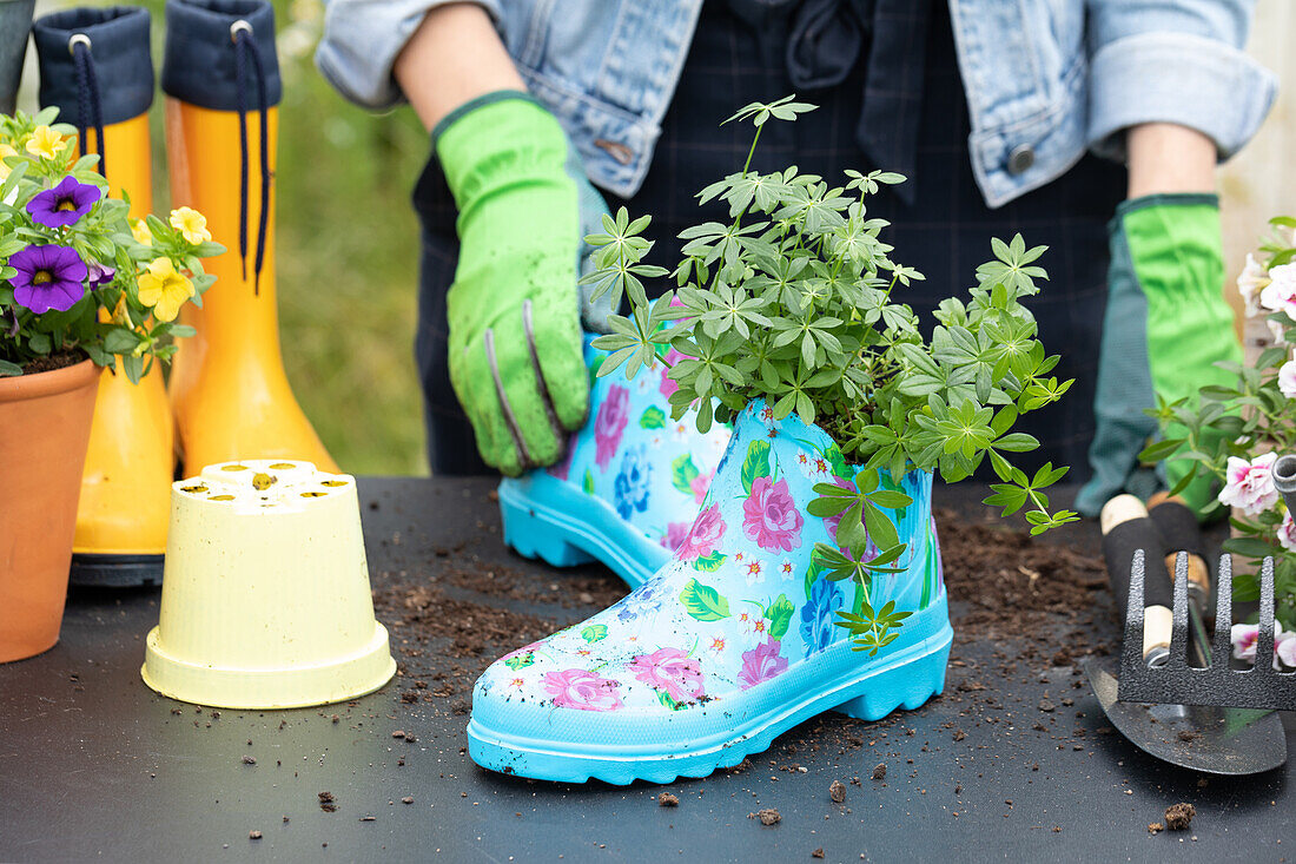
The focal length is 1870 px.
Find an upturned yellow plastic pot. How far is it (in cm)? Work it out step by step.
Pixel: (266, 592)
Endpoints: (260, 460), (269, 706)
Apparent size = sqrt((269 - 260)^2 + (706 - 460)^2) = 246 px
True size ≈ 12.5 cm
Depth = focal length * true size / apparent size = 1870 * 12.5 / 246 = 95.0 cm
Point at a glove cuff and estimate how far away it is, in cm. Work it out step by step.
Pixel: (500, 145)
Endpoints: (438, 158), (562, 131)
Apparent size = sqrt((562 - 438)^2 + (158 - 131)^2) = 127 px
True size ≈ 8.4 cm
Depth = focal length * true size / apparent size = 1870 * 8.4 / 127 = 123.7 cm
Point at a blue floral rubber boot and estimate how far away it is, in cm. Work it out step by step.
Pixel: (725, 634)
Endpoints: (480, 763), (931, 518)
Apparent size = sqrt((931 - 480)^2 + (763 - 518)^2) = 513 px
True size ≈ 25.1 cm
Depth = focal length * true size / apparent size = 1870 * 25.1 / 513 = 91.5 cm
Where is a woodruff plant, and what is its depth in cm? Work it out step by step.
Pixel: (839, 349)
Endpoints: (621, 209), (1076, 516)
Apparent size = sqrt((1076 - 621)^2 + (516 - 209)^2) = 549 px
True size ≈ 26.1 cm
Depth = focal length * true size / apparent size = 1870 * 26.1 / 549 = 88.9 cm
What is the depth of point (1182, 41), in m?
1.268
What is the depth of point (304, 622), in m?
0.950
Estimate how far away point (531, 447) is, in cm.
117.3
